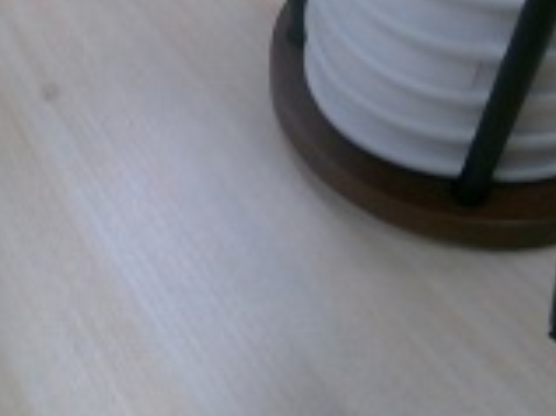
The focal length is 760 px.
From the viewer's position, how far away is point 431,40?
0.151 meters

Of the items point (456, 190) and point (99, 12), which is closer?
point (456, 190)

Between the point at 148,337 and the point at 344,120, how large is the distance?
2.74 inches

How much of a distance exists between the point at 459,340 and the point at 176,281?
66mm

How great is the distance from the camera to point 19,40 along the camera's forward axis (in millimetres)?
225

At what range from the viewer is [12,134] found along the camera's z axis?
0.206 meters

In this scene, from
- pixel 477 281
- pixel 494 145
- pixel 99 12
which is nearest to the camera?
pixel 494 145

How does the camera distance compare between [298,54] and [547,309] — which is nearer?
[547,309]

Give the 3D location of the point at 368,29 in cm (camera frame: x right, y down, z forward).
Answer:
(1.9, -3.8, 16.1)

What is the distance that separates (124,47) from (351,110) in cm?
8.0

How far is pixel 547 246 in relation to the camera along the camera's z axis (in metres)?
0.189

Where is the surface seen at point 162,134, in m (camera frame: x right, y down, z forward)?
(-0.032, -0.020, 0.206)

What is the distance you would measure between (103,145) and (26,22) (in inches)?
2.27

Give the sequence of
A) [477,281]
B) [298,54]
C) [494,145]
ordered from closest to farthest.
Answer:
[494,145] → [477,281] → [298,54]

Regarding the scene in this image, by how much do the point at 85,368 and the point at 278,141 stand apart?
77mm

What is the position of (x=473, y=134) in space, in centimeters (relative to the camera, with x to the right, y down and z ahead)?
(4.1, -1.6, 16.7)

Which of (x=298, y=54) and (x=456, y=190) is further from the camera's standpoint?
(x=298, y=54)

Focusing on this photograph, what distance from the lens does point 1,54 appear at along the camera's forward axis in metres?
0.222

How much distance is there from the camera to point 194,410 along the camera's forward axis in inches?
6.55

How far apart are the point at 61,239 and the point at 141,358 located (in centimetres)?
3.8

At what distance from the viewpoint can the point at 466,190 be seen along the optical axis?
0.583 feet

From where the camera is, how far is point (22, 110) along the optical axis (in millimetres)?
210

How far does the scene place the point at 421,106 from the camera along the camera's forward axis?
16.8 cm
